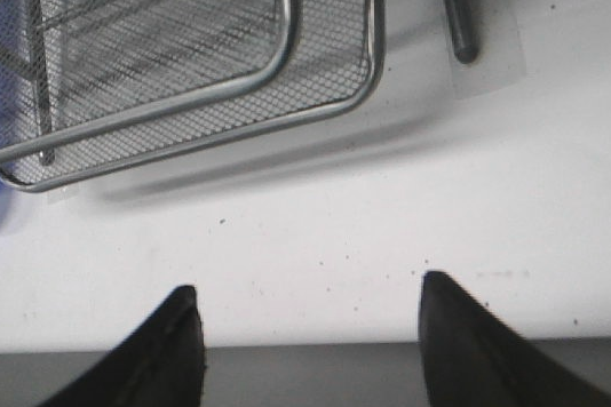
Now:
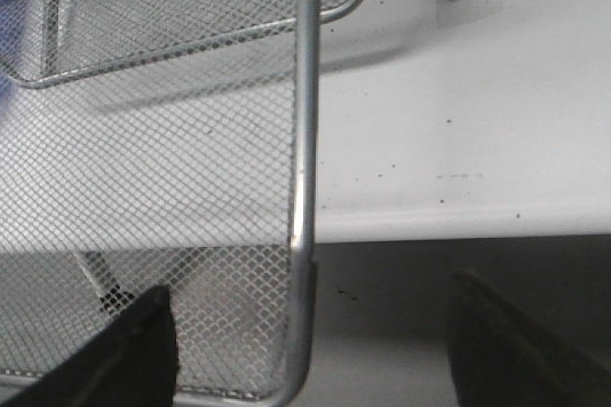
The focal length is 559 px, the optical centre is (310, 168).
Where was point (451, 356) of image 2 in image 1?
on the gripper
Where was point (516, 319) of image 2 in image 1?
on the gripper
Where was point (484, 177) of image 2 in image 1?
[532, 274]
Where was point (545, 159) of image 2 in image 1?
[600, 252]
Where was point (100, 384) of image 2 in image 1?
on the gripper
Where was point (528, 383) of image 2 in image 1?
on the gripper
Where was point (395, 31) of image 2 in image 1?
[408, 103]
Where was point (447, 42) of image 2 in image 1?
[470, 115]
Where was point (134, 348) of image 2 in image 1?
on the gripper
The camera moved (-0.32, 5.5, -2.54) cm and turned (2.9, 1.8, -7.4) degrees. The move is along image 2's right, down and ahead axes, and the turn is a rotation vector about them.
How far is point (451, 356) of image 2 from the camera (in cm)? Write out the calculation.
In image 1: it moves with the camera, so can't triangulate
Depth ≈ 11.3 cm
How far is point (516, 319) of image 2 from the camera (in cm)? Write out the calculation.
In image 1: it moves with the camera, so can't triangulate
Depth ≈ 9.1 cm
